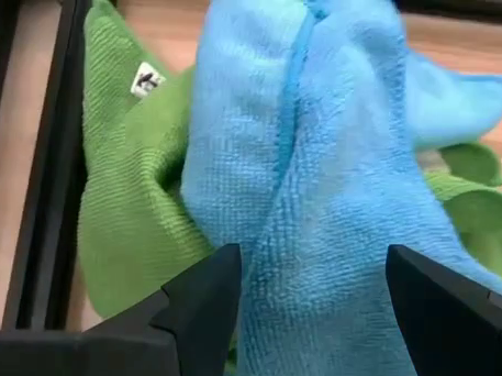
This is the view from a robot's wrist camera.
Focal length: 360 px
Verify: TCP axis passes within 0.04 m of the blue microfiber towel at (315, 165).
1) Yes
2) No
1
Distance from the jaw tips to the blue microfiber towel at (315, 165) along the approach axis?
1.8 cm.
